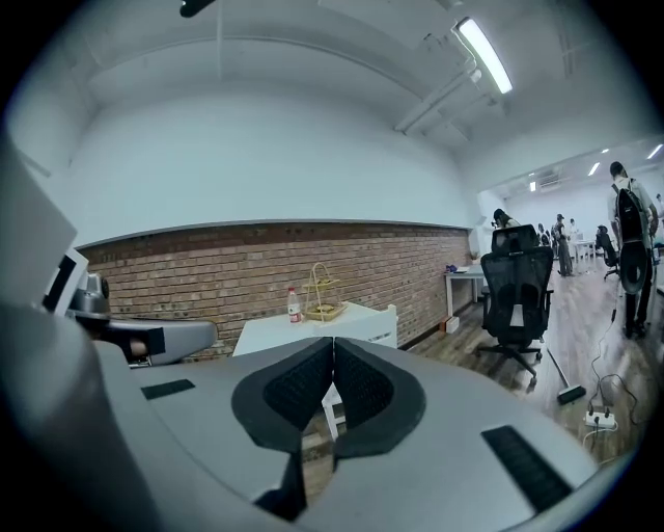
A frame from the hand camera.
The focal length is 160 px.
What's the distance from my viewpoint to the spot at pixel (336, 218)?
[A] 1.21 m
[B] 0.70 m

[A]

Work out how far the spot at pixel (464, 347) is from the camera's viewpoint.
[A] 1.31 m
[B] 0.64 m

[A]

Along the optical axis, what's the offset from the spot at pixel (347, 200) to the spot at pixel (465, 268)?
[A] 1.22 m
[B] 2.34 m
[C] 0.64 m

[C]

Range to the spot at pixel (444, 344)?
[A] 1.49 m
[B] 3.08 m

[A]

